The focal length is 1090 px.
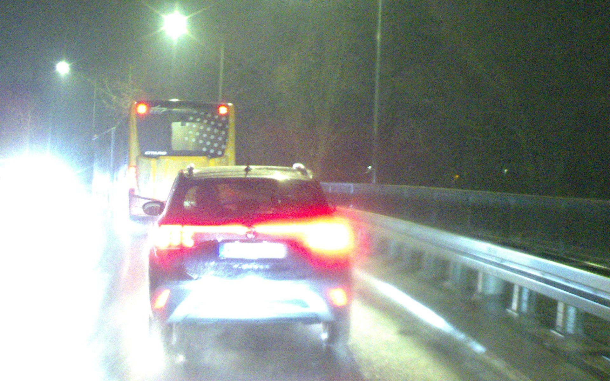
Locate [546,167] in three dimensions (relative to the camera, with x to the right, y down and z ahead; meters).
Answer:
(6.62, -0.52, 29.56)

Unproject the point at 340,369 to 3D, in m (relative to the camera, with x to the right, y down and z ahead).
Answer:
(0.29, 1.39, 8.32)

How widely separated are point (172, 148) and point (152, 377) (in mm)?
16931

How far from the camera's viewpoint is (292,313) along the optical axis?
8.24 metres

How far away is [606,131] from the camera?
1226 inches

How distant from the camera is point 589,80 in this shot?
1200 inches

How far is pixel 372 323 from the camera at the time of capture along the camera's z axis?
8292mm

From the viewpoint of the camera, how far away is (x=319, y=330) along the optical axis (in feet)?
27.2

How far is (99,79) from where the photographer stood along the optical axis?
58.1m

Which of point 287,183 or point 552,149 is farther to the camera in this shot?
point 552,149

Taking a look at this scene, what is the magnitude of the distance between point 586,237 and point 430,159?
1421 cm

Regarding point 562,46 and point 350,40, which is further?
point 350,40

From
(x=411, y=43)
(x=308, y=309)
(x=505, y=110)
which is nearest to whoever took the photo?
(x=308, y=309)

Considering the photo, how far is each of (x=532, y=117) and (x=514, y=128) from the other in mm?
1977

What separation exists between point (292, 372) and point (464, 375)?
4.22 feet

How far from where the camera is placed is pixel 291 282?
824 cm

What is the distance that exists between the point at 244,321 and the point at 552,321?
3474 millimetres

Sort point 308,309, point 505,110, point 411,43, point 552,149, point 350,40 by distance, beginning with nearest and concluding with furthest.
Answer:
1. point 308,309
2. point 552,149
3. point 505,110
4. point 350,40
5. point 411,43

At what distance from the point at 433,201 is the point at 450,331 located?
15669 millimetres

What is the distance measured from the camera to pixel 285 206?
8.29 metres

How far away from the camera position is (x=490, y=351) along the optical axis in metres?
8.66

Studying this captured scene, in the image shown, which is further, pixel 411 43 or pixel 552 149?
pixel 411 43

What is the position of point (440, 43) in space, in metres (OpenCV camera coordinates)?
(5.22, -5.43, 41.36)
